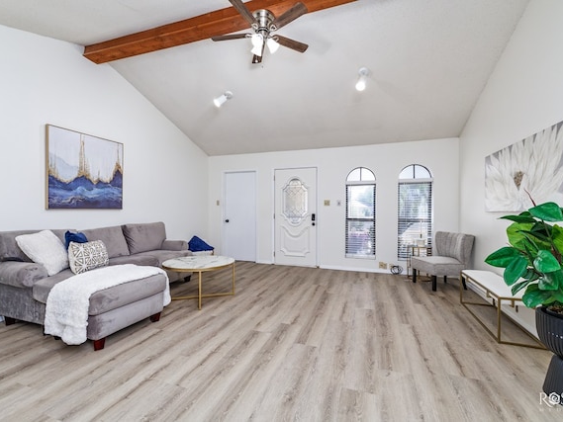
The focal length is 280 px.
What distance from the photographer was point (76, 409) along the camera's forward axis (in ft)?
5.17

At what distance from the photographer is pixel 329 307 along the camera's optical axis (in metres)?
3.27

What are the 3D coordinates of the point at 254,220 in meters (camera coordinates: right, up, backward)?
(-0.57, -0.21, -5.95)

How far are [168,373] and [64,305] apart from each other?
3.49 feet

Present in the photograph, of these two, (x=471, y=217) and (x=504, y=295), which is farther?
(x=471, y=217)

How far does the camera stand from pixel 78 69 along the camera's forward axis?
354 centimetres

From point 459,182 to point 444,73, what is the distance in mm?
1925

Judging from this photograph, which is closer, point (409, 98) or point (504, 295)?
point (504, 295)

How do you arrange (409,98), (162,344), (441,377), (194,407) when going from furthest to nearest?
(409,98) → (162,344) → (441,377) → (194,407)

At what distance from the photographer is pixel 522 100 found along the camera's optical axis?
8.97 feet

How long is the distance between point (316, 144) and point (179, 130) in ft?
8.65

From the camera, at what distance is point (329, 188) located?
17.6ft

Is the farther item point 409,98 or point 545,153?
point 409,98

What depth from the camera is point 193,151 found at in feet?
18.8

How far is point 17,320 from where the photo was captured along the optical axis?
2.80 metres

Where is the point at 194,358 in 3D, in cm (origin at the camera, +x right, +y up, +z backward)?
(-67, -113, -214)

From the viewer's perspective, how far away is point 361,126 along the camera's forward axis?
15.3 feet

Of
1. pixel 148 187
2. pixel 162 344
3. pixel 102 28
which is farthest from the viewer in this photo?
pixel 148 187

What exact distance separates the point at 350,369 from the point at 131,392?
1463mm

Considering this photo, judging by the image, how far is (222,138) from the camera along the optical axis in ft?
18.0

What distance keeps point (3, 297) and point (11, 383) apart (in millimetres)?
1318

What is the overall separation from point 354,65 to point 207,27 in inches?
70.8

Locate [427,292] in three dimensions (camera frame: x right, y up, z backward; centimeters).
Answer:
(201, -112, -390)
